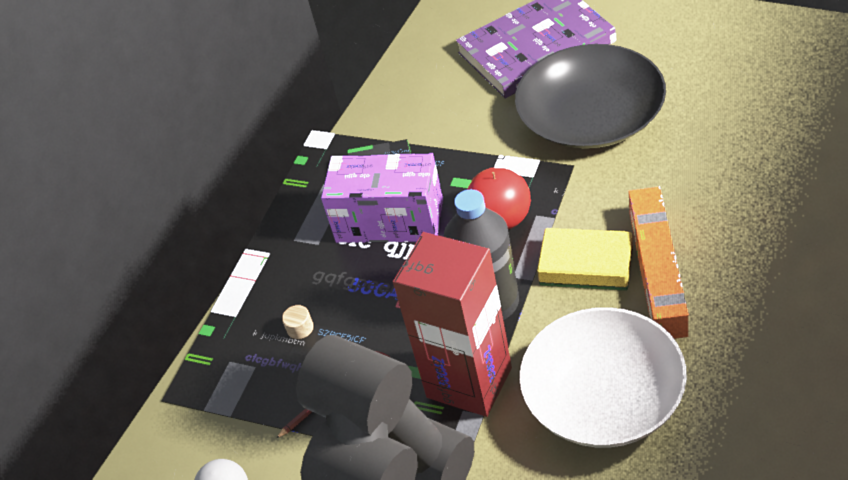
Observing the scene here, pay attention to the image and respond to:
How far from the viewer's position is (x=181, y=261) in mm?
1885

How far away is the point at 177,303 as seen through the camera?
6.237 feet

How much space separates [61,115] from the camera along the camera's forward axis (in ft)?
5.127

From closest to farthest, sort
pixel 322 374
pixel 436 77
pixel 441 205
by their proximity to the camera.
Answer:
pixel 322 374, pixel 441 205, pixel 436 77

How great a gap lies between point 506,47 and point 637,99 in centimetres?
20.3

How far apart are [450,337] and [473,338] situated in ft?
0.075

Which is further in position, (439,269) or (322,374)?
(439,269)

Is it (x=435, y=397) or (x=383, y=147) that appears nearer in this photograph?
(x=435, y=397)

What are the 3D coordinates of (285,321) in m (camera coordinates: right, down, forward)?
(-0.159, 0.094, 1.361)

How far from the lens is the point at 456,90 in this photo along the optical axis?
1615mm

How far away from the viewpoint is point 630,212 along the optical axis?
140.0 cm

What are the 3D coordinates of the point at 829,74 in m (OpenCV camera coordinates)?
(0.520, -0.212, 1.517)

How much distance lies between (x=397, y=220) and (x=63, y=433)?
649 mm

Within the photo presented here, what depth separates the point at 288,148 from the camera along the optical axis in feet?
6.904

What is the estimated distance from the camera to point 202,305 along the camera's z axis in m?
1.968

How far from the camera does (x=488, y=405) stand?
1.255 metres

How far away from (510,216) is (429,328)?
0.260m
